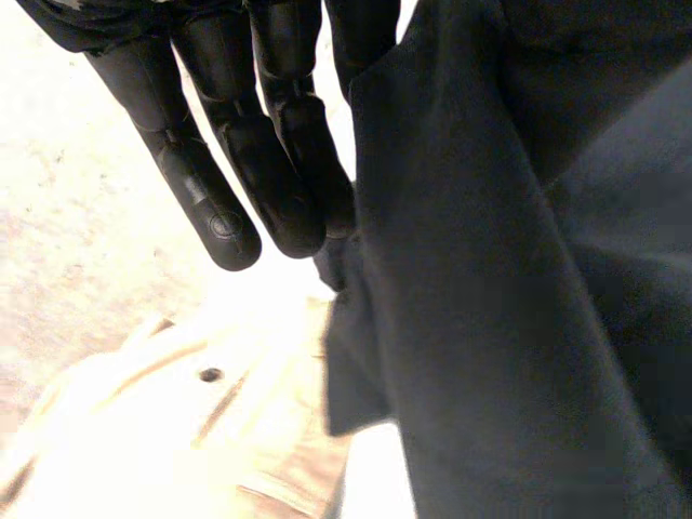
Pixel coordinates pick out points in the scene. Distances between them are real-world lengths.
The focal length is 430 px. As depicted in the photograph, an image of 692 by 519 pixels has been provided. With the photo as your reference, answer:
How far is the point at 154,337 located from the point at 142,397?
0.06m

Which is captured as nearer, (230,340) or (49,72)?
(230,340)

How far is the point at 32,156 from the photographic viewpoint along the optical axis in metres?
0.52

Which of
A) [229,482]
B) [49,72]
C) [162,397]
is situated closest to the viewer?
[229,482]

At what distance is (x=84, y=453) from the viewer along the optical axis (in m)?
0.29

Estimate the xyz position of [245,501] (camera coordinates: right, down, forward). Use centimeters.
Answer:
(-5.8, 13.7, 24.3)

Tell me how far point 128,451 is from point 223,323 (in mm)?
119

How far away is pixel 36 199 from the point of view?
1.732 feet

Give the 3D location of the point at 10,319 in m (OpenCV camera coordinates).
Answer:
(-0.434, 0.073, 0.542)

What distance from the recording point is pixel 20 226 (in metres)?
0.53

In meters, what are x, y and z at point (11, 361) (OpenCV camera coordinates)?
(-0.441, 0.130, 0.553)

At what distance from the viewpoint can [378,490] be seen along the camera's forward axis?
26.6 cm

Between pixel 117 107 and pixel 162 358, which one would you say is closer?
pixel 162 358

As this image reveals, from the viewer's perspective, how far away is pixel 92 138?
1.782 ft

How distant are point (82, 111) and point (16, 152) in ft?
0.30

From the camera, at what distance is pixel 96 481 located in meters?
0.27

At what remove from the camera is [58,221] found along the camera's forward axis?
0.55m

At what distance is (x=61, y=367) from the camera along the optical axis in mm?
585

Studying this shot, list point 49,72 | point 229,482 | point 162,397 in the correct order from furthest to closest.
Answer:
point 49,72
point 162,397
point 229,482

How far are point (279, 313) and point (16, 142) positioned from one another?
1.347 ft

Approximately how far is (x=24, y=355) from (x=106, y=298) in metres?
0.12

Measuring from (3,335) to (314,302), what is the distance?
45.4 cm

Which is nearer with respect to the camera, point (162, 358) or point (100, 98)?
point (162, 358)
